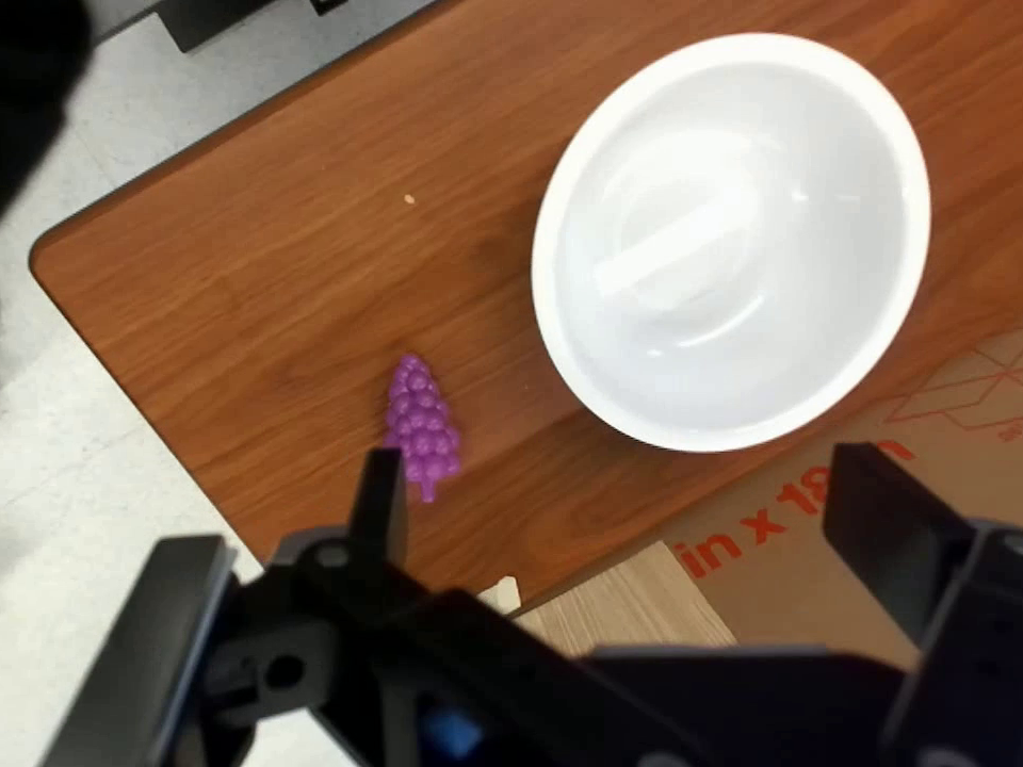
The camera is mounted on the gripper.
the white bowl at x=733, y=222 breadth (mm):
200
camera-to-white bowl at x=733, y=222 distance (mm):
445
